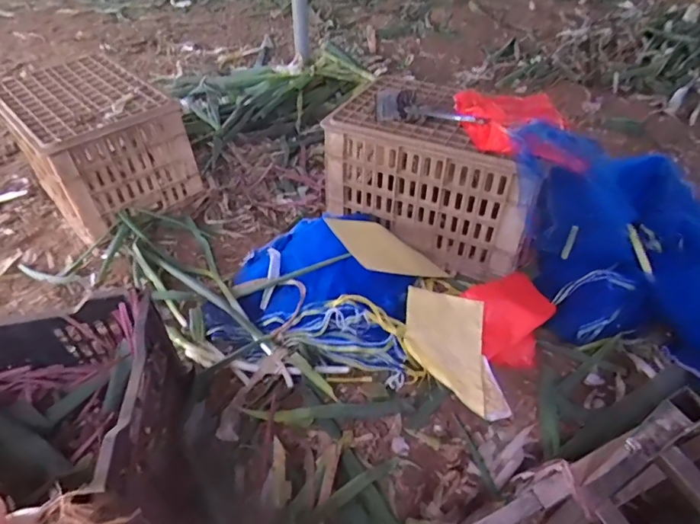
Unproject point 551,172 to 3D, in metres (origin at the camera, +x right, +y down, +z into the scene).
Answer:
(0.388, -0.172, 0.860)

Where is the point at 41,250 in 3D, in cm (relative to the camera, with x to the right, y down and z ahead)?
(-79.8, -3.1, 115.8)

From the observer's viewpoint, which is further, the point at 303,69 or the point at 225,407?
the point at 303,69

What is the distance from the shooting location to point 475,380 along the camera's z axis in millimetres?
828

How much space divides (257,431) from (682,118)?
193.6cm

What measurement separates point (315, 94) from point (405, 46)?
26.71 inches

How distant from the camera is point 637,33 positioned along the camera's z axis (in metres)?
2.117

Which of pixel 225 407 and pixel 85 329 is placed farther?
pixel 225 407

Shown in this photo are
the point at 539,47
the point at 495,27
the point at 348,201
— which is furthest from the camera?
the point at 495,27

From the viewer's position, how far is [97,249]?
3.725 ft

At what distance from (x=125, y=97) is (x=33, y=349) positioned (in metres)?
0.693

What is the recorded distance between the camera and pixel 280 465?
0.702 m

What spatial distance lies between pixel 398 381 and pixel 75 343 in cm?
56.1

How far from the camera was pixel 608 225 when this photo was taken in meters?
0.956

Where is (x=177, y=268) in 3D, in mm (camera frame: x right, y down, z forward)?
(-408, 15, 1058)

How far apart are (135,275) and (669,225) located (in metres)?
1.197

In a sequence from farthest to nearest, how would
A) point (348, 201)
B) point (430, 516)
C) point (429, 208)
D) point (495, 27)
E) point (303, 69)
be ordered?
point (495, 27) > point (303, 69) > point (348, 201) > point (429, 208) > point (430, 516)

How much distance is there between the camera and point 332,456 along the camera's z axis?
0.734 m

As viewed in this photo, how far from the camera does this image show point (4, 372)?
0.734 meters

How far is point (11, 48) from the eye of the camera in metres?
2.145

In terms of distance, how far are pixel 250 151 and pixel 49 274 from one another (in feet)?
2.194

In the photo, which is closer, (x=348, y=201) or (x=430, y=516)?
(x=430, y=516)

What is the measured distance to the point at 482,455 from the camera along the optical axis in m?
0.773
